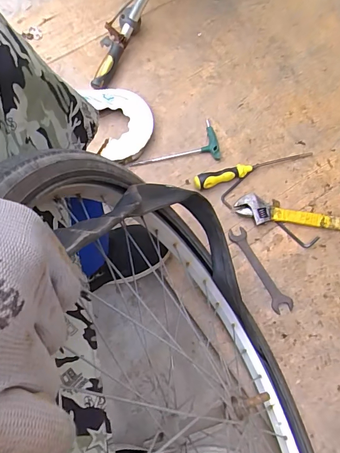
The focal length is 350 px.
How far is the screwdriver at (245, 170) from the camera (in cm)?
70.4
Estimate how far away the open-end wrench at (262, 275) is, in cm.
65.6
